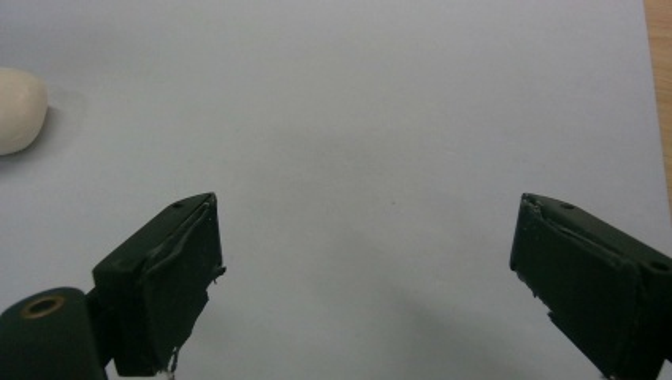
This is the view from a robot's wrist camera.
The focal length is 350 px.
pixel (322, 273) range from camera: 0.139 metres.
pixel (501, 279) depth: 0.138 metres.
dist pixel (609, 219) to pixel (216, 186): 0.181 metres.
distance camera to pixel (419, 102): 0.195 metres.
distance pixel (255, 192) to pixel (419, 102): 0.104 metres.
